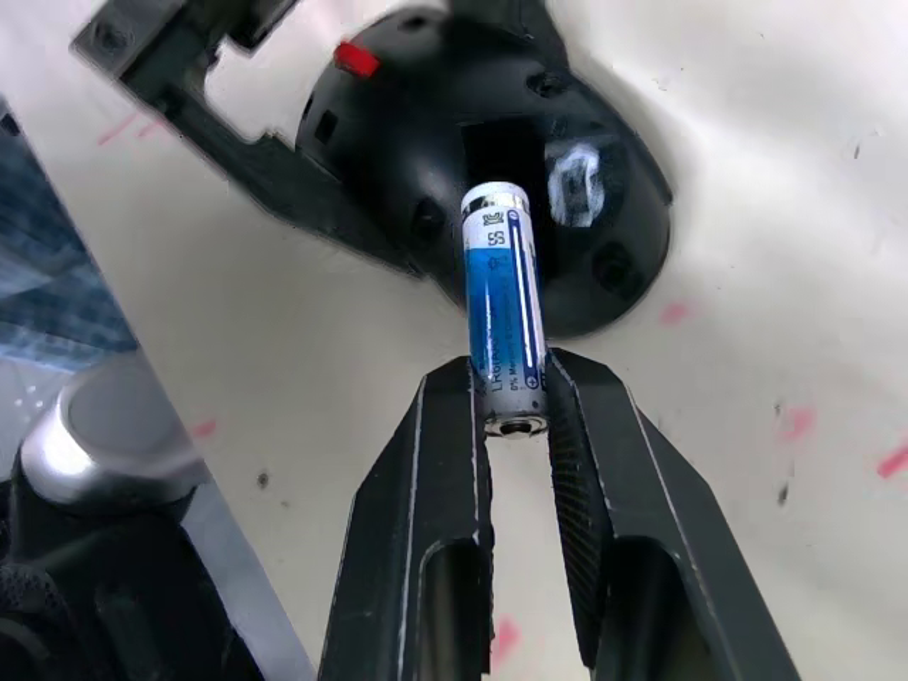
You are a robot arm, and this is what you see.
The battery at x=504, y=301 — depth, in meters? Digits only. 0.100
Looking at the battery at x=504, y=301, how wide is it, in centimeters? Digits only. 1.3
